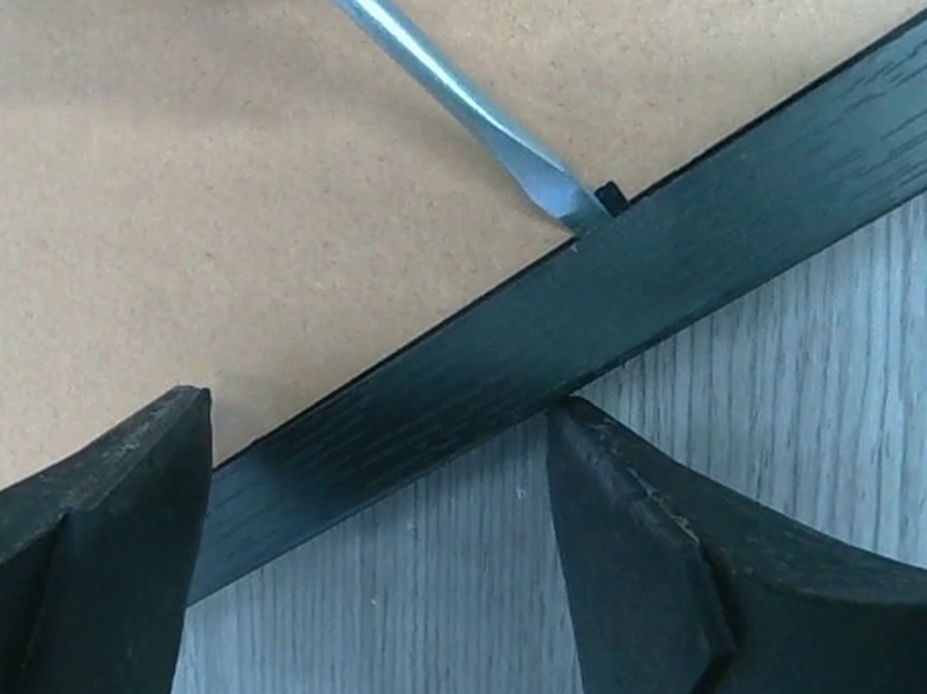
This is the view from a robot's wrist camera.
measured fingertip distance to the yellow-handled flat-blade screwdriver @ (x=386, y=39): 6.1 cm.
